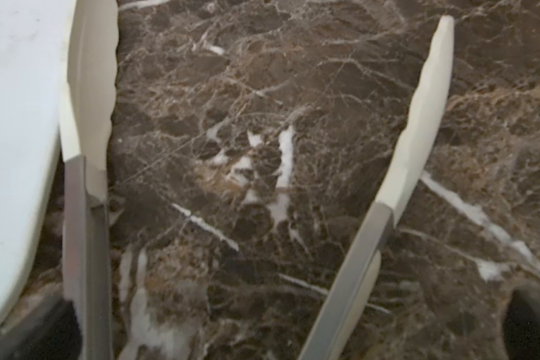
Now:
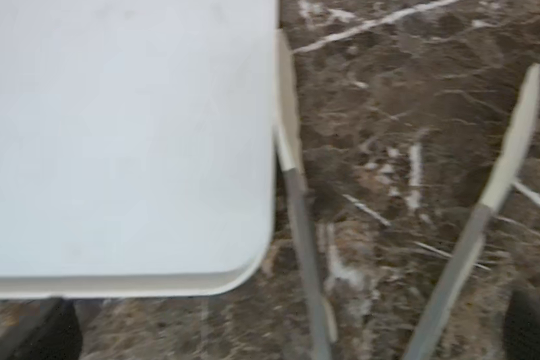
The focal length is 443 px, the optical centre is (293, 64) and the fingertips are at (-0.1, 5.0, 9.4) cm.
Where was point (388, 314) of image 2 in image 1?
out of view
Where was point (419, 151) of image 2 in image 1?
[293, 138]
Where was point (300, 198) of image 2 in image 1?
[93, 209]
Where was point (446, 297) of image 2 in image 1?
[328, 347]
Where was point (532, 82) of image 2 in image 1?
[443, 33]
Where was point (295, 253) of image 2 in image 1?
[73, 307]
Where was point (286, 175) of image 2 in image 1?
[67, 171]
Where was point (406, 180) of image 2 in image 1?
[271, 180]
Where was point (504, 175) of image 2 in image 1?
[409, 156]
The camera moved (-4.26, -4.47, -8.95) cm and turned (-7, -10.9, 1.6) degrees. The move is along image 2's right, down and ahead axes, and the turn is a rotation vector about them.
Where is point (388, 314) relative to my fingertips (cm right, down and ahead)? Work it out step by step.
Same point in image 1: out of view, so can't triangulate
Depth ~ 23.6 cm
Right of the camera ~ 5.0 cm
Down from the camera ~ 12.5 cm
Offset = (right, down, depth) - fingertips = (5.0, 12.5, 23.6) - (-0.1, 5.0, 9.4) = (5.1, 7.5, 14.2) cm
Between the fingers? no
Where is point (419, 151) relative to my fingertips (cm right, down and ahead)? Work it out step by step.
Same point in image 1: (293, 138)
Lens distortion: small
Corrected for the turn = (293, 138) rotated by (7, 10.9, -1.6) degrees = (379, 83)
Disparity in y = 83 - 151 = -68 px
Pixels from centre = 83 - 64 = 19 px
Depth = (focal length * move down - pixels from centre * move ahead) / disparity = (443 * (-4.47) - 19 * (-8.95)) / (-68) = (-1980.21 - (-170.05)) / (-68) = -1810.16 / (-68) = 26.6 cm
Right of the camera ~ 7.6 cm
Down from the camera ~ 4.9 cm
Offset = (right, down, depth) - fingertips = (7.6, 4.9, 26.6) - (-0.1, 5.0, 9.4) = (7.7, -0.1, 17.2) cm
Between the fingers? no
